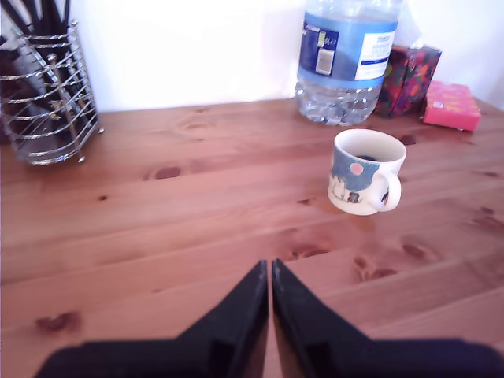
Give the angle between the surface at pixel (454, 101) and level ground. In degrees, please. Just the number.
0
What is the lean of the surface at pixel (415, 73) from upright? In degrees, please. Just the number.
0
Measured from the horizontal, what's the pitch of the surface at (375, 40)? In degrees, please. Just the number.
90
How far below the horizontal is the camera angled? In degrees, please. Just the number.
36
